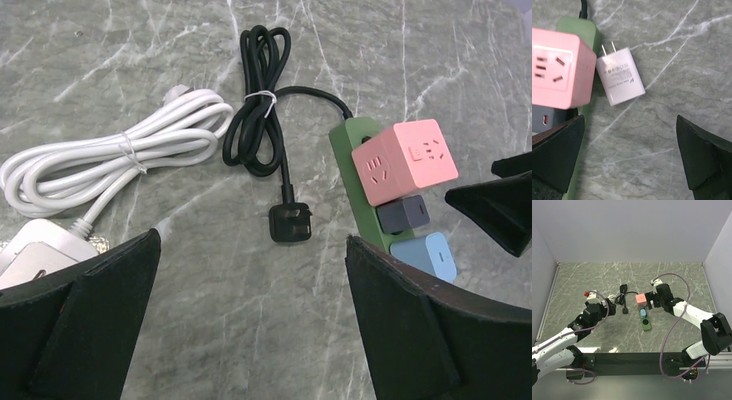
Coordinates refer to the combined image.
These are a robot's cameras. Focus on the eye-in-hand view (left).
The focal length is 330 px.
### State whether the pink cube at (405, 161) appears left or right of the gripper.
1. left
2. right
2

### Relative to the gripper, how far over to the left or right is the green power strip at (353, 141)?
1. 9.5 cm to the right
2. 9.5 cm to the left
1

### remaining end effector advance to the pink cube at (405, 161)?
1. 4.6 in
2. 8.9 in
1

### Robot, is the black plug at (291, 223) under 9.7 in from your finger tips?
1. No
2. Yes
2

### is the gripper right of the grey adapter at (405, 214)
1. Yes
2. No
2

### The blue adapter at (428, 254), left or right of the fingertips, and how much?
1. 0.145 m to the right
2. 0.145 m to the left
1

